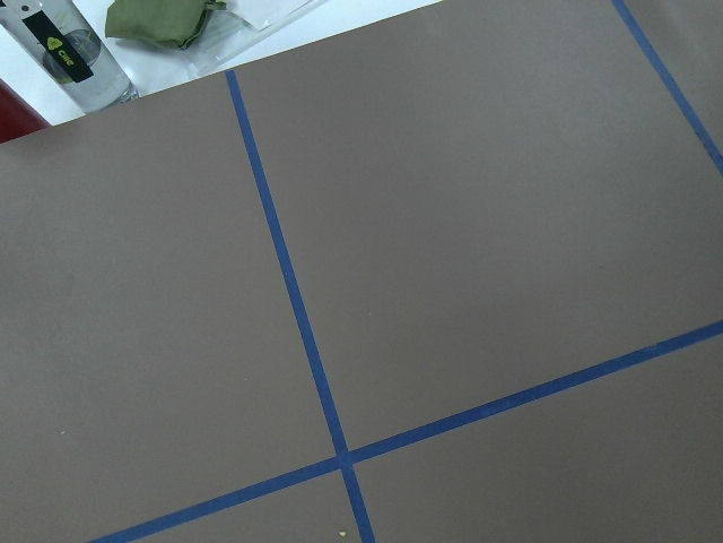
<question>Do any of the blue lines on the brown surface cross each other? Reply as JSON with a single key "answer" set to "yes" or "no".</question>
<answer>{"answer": "yes"}</answer>
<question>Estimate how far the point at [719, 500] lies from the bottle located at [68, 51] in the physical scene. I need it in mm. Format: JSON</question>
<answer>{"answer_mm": 690}</answer>
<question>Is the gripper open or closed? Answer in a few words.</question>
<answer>Can't tell, no gripper visible</answer>
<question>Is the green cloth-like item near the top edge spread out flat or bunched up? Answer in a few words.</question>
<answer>Bunched up</answer>
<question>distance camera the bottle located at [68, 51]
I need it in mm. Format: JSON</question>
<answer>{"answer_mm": 517}</answer>
